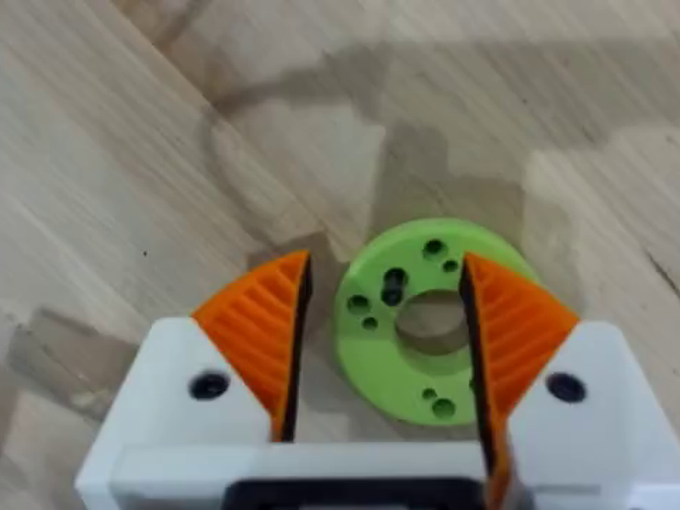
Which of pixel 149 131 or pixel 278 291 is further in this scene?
pixel 149 131

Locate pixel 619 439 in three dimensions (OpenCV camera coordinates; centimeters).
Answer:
(5.6, 3.7, 10.0)

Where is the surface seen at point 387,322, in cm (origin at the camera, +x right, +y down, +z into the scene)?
(2.0, 2.7, 21.1)

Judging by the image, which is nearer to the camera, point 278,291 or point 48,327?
point 278,291

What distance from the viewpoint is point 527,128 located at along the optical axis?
20.3 cm

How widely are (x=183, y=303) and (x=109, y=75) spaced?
3.95 inches

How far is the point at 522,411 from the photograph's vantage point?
0.109 meters

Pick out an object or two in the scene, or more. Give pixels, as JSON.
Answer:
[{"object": "flat green ring", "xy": [427, 340]}]

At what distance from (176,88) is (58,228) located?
83mm

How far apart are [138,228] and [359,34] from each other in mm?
125

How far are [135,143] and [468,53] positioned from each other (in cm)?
14.1

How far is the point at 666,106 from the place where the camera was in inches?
7.70

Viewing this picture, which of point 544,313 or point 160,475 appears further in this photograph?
point 544,313

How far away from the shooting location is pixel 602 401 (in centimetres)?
10.9

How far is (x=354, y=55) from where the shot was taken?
0.665 ft

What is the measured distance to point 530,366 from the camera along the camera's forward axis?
0.124 m

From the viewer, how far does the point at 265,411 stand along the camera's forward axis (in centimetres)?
11.3

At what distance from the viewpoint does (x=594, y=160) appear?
0.668ft
